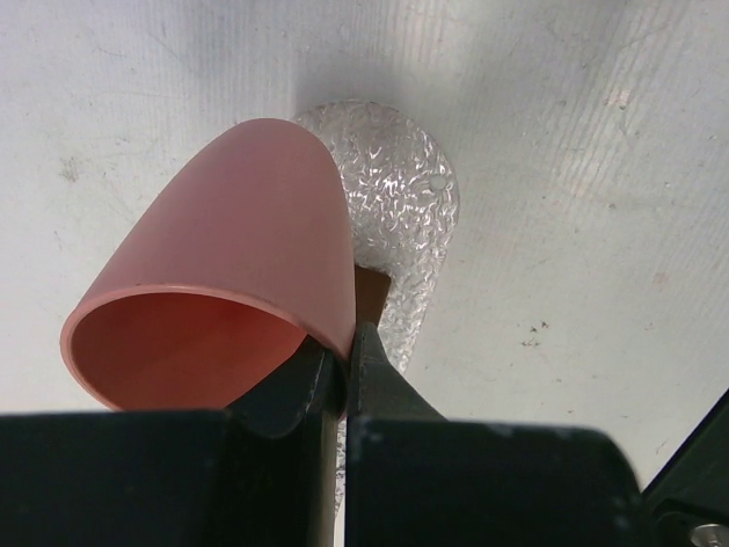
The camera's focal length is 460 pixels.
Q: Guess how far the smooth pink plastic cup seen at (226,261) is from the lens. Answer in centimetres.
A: ~10.5 centimetres
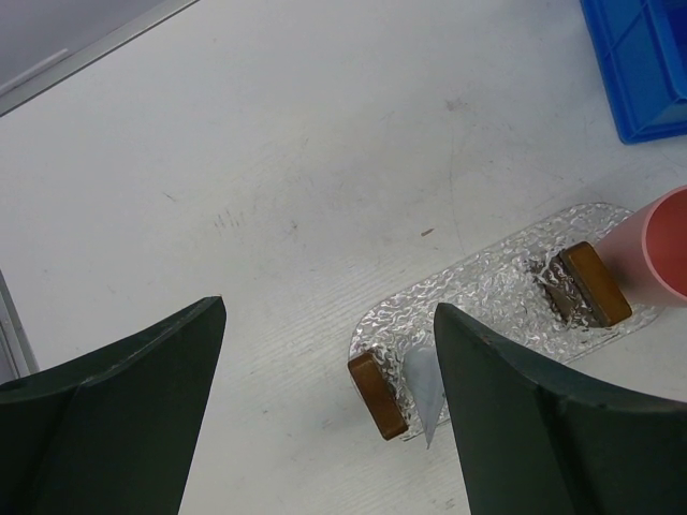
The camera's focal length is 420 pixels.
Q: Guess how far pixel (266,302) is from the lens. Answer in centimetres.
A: ~39.6 centimetres
